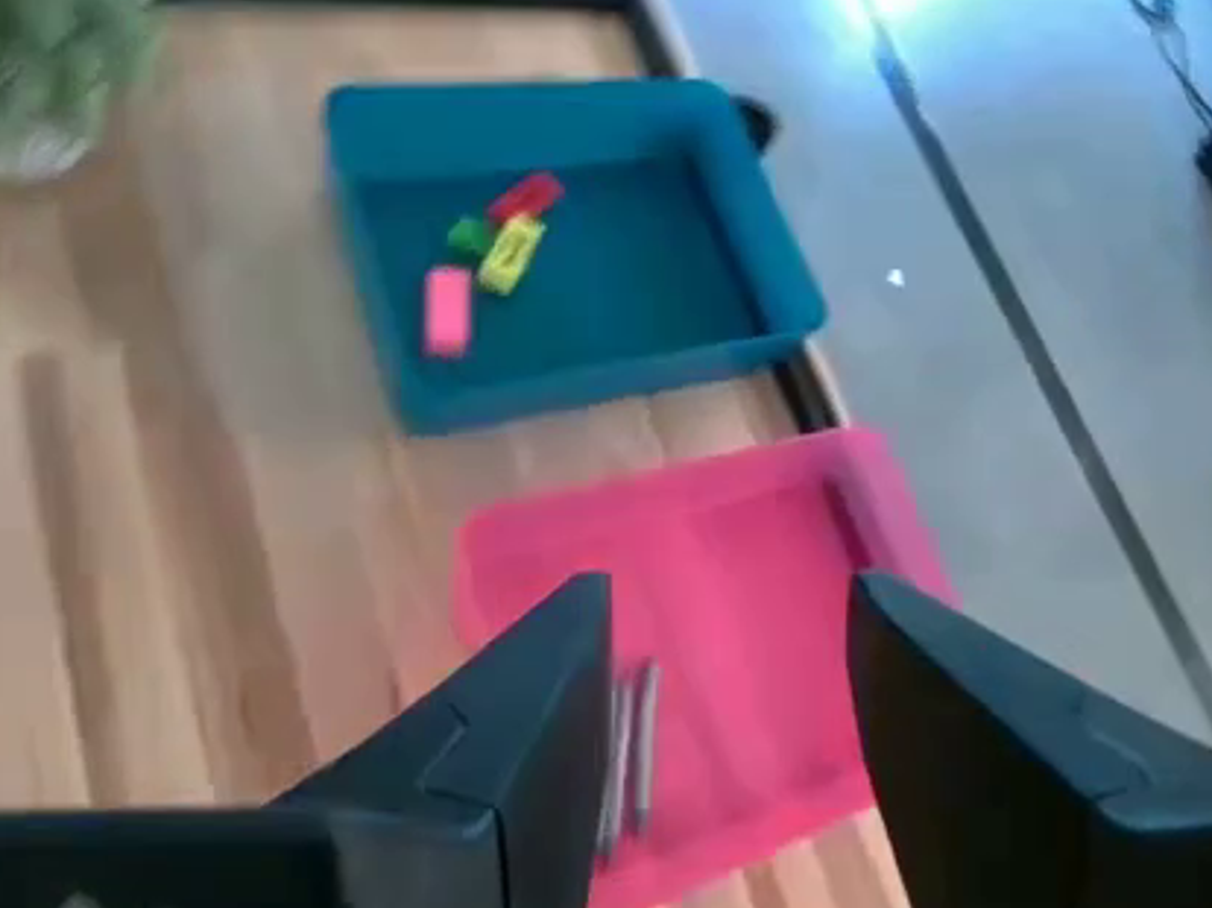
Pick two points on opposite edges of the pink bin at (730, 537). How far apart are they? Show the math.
Physical span: about 20.4 cm
Edges: (645, 477), (808, 834)
Apparent span = sqrt((808 - 645)^2 + (834 - 477)^2) = 392 px
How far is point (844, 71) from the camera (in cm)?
224.2
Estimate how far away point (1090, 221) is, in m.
2.371
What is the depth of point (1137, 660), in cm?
182.5
